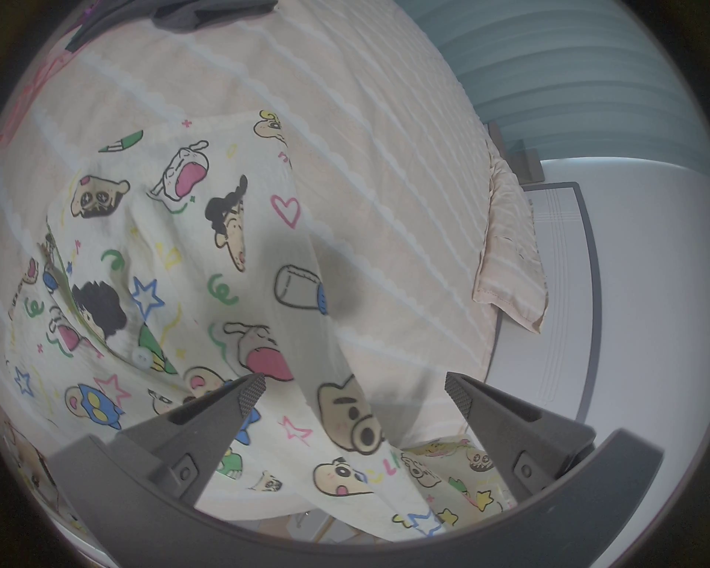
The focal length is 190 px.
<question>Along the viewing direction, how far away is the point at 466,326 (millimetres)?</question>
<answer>461 mm.</answer>
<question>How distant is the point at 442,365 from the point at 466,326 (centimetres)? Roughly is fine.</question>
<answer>Approximately 15 cm.</answer>
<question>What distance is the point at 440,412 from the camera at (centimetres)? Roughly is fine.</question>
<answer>Roughly 42 cm from the viewpoint.</answer>
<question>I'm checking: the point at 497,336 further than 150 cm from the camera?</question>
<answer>Nope.</answer>
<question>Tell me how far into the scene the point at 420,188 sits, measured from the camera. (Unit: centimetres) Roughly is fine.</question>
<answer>About 28 cm.</answer>
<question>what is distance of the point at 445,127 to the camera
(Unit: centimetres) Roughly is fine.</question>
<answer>The depth is 36 cm.</answer>
